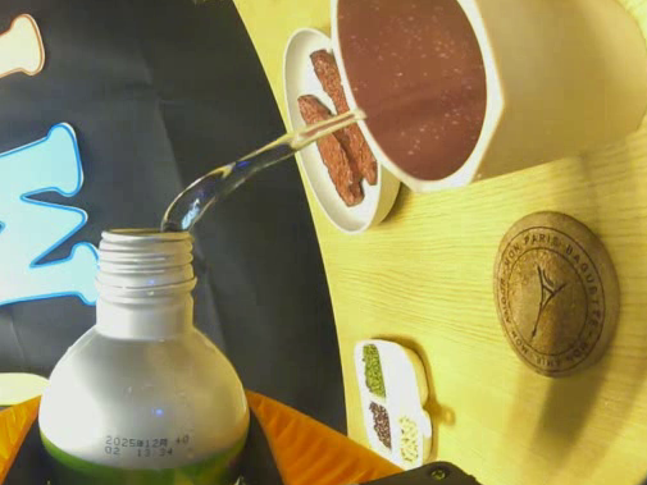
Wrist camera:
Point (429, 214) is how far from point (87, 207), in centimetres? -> 53.2 centimetres
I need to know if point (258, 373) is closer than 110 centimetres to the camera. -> yes
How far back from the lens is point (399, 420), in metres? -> Its depth is about 0.341 metres.
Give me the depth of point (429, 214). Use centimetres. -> The depth is 27.4 centimetres.
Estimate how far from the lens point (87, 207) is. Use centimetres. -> The camera is 57.7 centimetres from point (87, 207).
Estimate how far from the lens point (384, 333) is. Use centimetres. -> I'd estimate 38.3 centimetres.
